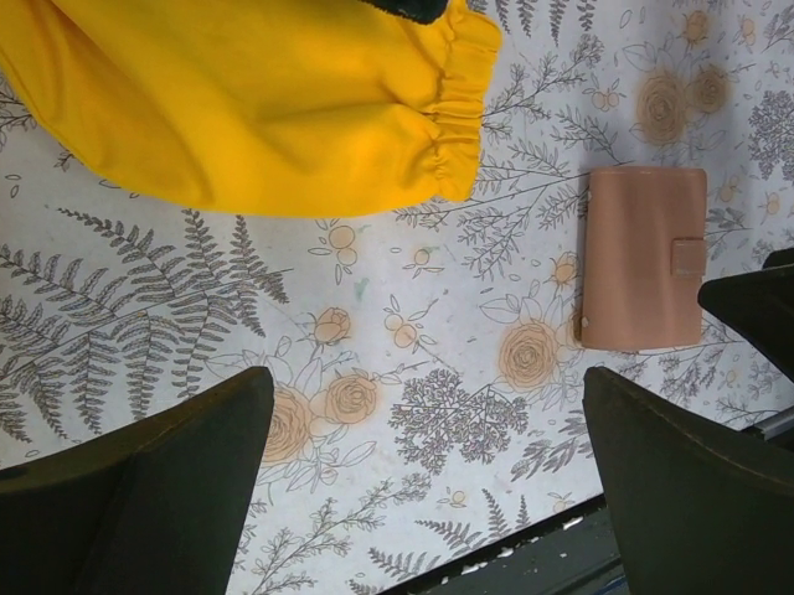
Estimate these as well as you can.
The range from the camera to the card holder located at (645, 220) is 29.8cm.
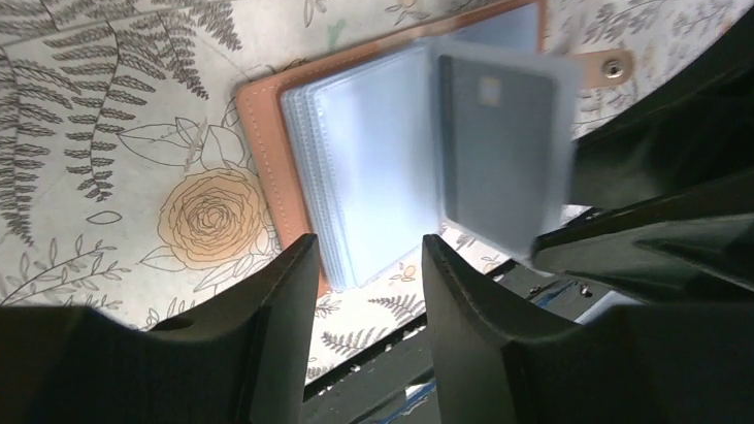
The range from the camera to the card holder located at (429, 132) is 19.0cm.
